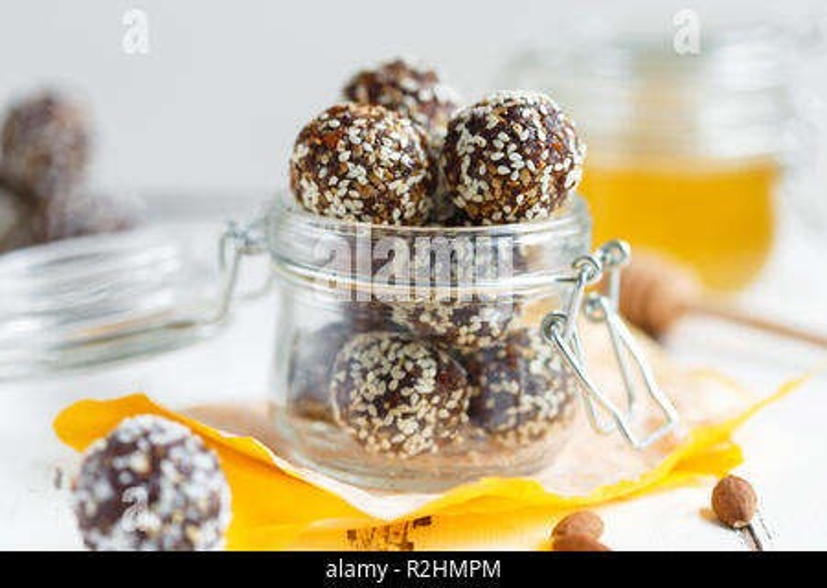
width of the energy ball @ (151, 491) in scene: 33 millimetres
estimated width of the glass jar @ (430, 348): 86 millimetres
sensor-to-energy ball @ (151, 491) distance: 338 millimetres
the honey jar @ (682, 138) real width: 98 millimetres
